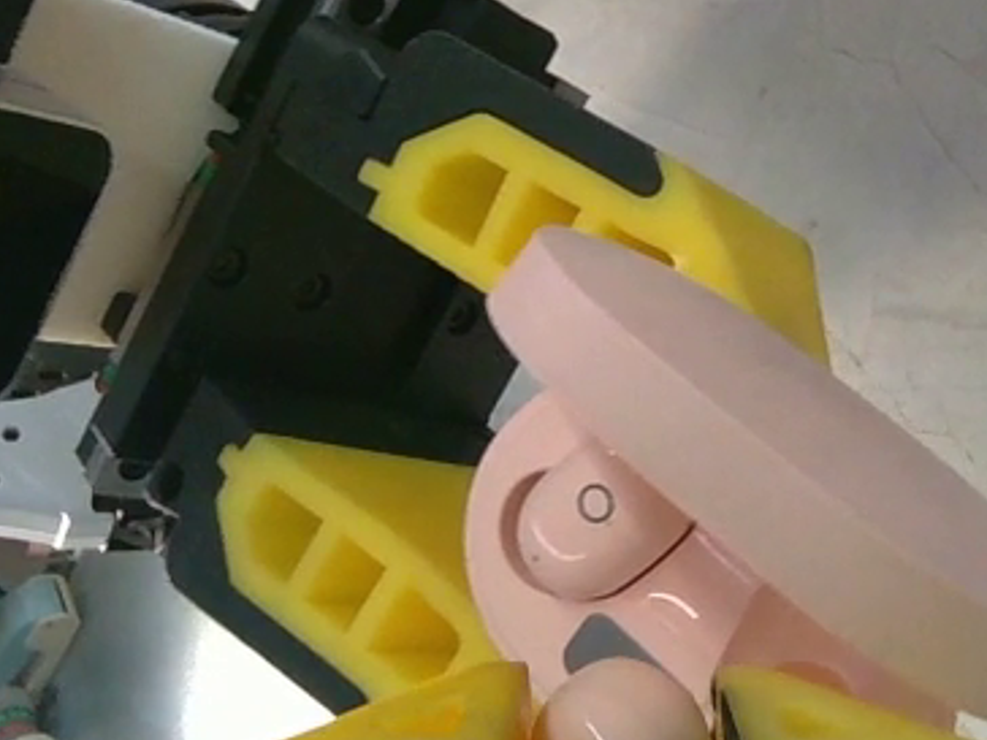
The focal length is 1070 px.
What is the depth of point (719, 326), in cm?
9.4
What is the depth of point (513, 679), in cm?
8.6
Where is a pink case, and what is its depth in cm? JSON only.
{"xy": [839, 559], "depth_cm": 7.5}
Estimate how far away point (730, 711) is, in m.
0.080
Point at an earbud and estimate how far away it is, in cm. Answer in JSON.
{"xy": [592, 529], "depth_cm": 11.3}
